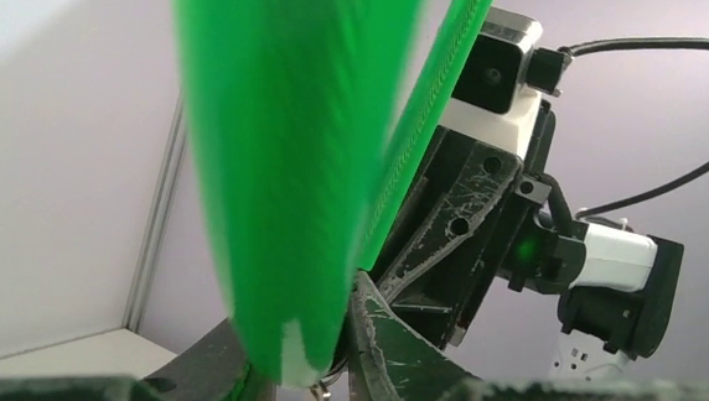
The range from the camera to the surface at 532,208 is 10 in.
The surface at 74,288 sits 37 in from the camera.
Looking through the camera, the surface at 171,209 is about 42 in away.
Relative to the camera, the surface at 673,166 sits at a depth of 32 in.
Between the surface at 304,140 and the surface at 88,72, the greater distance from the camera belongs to the surface at 88,72.
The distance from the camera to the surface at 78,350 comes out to 36 in.
